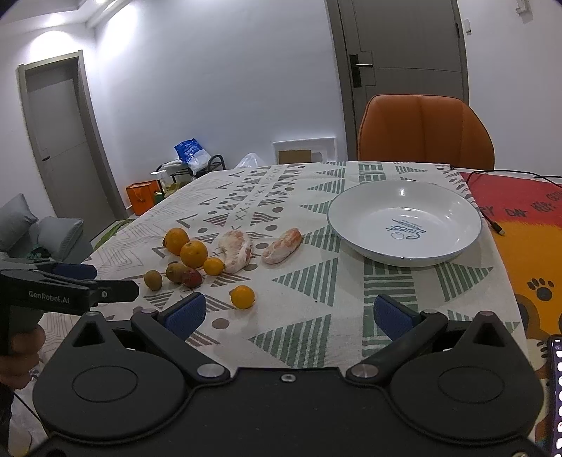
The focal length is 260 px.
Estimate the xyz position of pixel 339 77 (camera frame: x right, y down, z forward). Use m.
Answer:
(0.337, -1.030, 1.504)

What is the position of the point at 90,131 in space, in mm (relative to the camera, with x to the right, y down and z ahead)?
(-2055, -1045, 2001)

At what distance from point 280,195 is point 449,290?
34.1 centimetres

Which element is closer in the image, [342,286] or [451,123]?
[342,286]

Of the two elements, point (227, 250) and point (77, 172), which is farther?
point (77, 172)

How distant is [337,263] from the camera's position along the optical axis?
0.999 ft

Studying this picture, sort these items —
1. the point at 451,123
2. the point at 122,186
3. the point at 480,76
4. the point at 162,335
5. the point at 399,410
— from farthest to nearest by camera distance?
the point at 122,186 → the point at 480,76 → the point at 451,123 → the point at 162,335 → the point at 399,410

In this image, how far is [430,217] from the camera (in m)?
0.35

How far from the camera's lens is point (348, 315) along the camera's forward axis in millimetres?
239

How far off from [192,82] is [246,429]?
227.2 centimetres

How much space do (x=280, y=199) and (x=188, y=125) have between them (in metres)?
1.94

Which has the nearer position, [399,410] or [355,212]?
[399,410]

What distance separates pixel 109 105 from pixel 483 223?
3103 millimetres

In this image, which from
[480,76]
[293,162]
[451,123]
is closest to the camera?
[451,123]

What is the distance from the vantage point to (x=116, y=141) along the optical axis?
7.506 feet

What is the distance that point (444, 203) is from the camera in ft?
1.11

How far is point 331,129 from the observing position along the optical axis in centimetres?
171.7

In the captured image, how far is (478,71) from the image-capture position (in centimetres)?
101.6

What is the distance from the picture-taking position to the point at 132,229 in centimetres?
49.3

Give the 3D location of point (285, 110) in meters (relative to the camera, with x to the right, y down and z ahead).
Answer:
(-0.019, -0.871, 1.735)

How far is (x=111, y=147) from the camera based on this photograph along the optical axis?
88.94 inches

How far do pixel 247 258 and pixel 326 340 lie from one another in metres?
0.16

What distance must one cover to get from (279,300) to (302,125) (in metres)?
1.71
